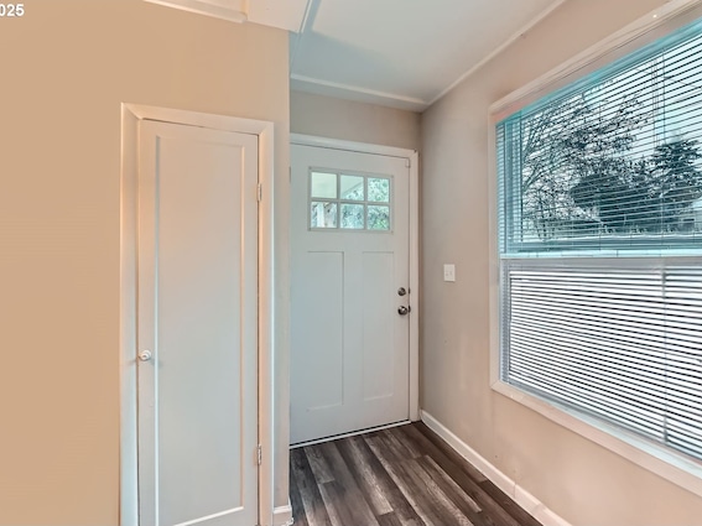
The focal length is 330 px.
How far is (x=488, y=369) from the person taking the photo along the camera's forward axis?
201 cm

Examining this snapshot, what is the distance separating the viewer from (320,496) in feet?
6.11

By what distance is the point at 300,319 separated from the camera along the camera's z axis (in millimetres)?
2413

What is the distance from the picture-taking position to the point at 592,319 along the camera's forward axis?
1450 mm

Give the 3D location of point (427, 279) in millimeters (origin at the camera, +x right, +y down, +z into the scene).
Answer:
(628, 132, 2670)

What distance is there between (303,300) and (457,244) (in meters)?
1.16

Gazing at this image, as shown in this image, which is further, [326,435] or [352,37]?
[326,435]

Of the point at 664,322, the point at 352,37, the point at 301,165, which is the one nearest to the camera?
the point at 664,322

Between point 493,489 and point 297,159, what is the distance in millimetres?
2423

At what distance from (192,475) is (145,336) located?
68cm

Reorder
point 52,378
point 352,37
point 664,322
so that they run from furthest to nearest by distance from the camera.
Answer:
point 352,37 → point 52,378 → point 664,322

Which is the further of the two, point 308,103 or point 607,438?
point 308,103

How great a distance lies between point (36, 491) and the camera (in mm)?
1407

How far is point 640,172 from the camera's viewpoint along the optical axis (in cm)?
127

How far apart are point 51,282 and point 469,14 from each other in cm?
229

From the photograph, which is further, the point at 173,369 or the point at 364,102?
the point at 364,102

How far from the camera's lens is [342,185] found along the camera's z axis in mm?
2530

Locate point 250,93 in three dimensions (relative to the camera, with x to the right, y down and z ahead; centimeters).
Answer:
(-49, -84, 167)

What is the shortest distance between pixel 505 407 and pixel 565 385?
42 cm

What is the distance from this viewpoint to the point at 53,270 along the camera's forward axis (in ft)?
4.70

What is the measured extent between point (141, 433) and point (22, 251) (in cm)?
90

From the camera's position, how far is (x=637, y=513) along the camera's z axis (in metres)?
1.25

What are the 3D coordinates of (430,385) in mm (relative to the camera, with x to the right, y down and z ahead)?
(638, 979, 2628)
